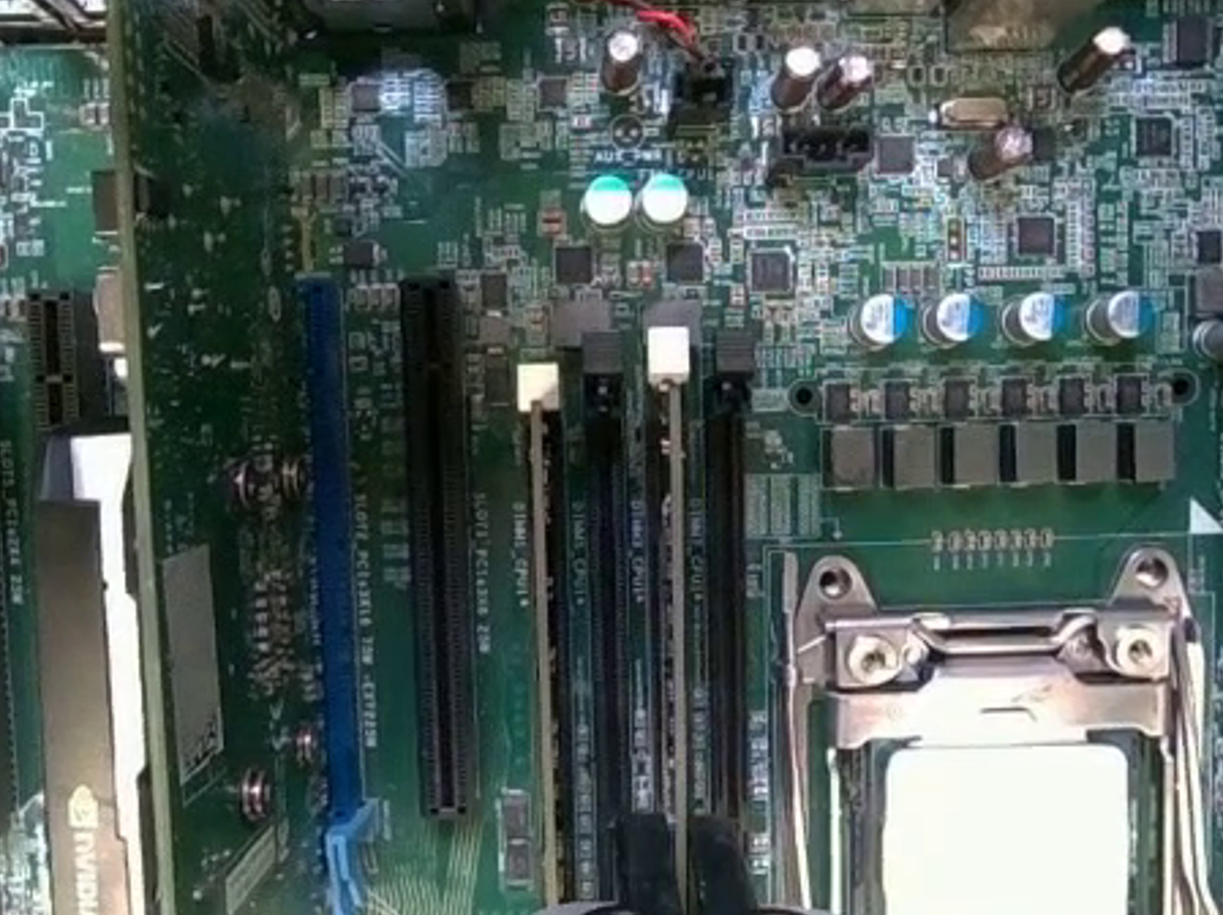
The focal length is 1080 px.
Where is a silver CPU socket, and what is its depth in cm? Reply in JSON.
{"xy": [1009, 780], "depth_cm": 18.3}
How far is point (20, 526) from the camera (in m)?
0.183
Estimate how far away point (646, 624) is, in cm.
18.3
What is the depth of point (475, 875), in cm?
19.0
